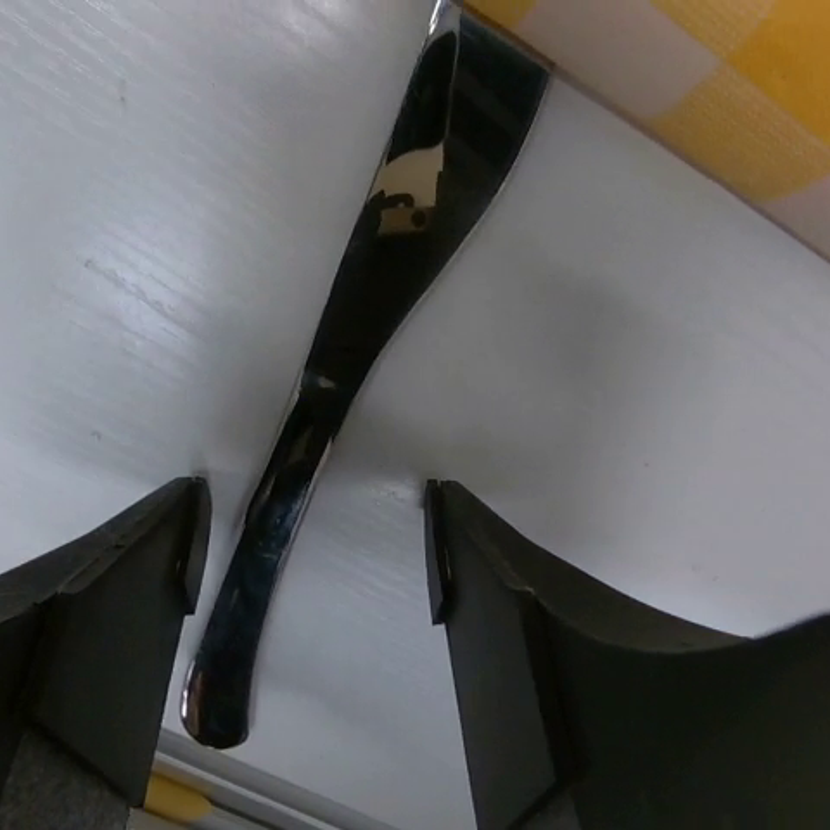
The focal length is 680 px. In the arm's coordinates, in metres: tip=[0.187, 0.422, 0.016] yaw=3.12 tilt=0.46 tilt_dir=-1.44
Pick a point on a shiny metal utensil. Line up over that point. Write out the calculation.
Shiny metal utensil: pixel (472, 94)
Spot straight below the gripper: (314, 493)
Gap right in the picture ≈ 0.028 m
Gap up in the picture ≈ 0.081 m
Picture right, in the arm's axes = (cos(yaw), sin(yaw)) = (cos(3.12), sin(3.12)) = (-1.000, 0.022)
Picture up, in the arm's axes = (-sin(yaw), cos(yaw)) = (-0.022, -1.000)
Move = gap right × picture right + gap up × picture up = 0.028 × (-1.000, 0.022) + 0.081 × (-0.022, -1.000) = (-0.030, -0.080) m
Target = tip + move = (0.187, 0.422) + (-0.030, -0.080) = (0.157, 0.342) m
Distance to move = √((-0.030)² + (-0.080)²) = 0.085 m
Lined up before the move (within 0.02 m)? 0.085 ≥ 0.02, so no
